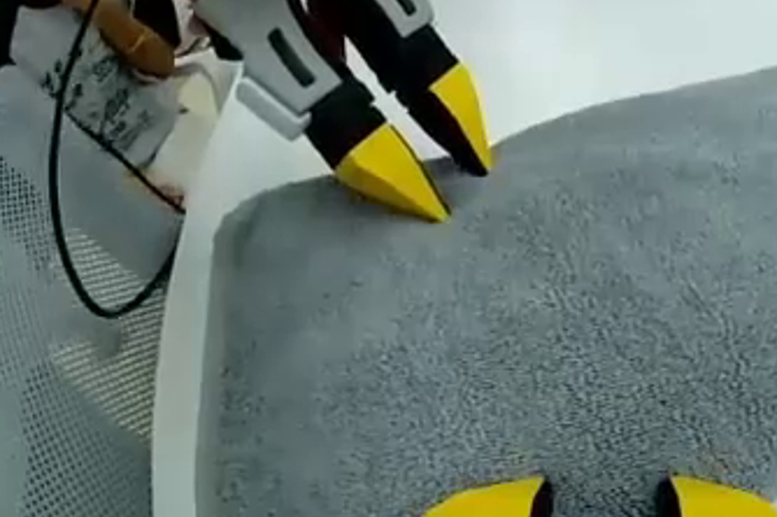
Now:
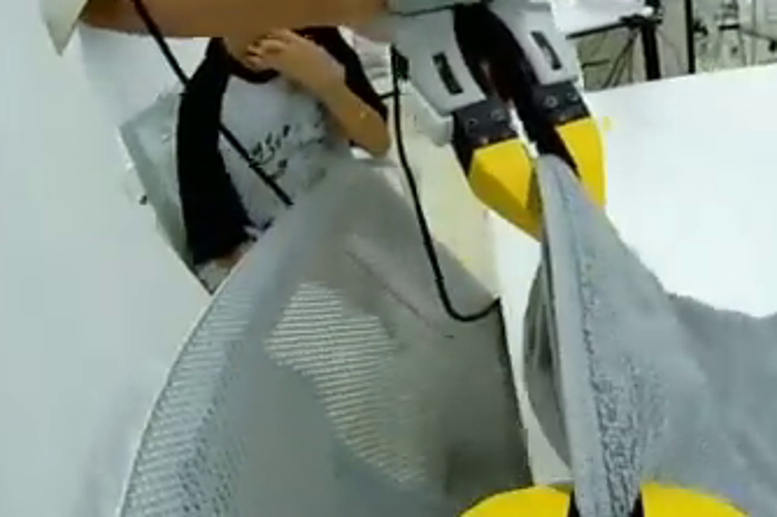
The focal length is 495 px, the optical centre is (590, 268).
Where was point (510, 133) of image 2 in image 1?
moved
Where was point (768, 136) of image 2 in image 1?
out of view
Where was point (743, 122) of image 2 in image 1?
out of view
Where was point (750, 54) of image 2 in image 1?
out of view
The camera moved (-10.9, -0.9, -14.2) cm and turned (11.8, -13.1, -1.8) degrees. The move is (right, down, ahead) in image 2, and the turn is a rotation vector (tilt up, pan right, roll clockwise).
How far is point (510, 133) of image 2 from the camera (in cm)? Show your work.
Same point in image 1: it moved, so can't triangulate
Depth ≈ 20.2 cm
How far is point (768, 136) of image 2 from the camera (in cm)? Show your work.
Same point in image 1: out of view, so can't triangulate
Depth ≈ 59.7 cm
